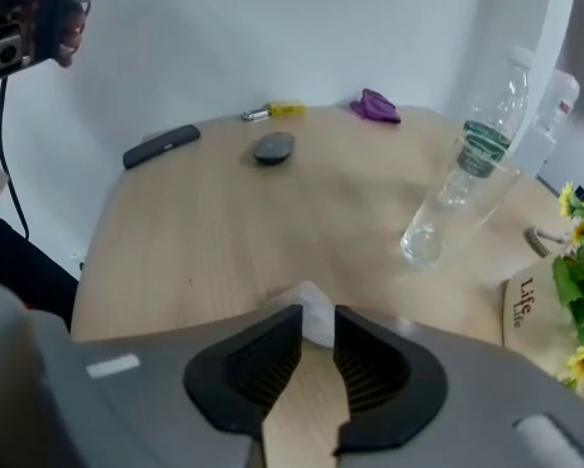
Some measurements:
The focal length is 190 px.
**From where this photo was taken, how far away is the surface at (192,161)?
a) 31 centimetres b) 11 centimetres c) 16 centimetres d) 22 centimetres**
a

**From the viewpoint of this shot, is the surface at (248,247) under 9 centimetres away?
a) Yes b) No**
b

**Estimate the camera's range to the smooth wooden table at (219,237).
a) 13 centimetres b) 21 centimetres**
b

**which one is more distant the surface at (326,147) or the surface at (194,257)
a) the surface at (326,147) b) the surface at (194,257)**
a

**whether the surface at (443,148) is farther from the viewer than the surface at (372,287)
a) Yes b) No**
a

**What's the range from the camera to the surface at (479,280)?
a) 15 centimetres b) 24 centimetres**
a

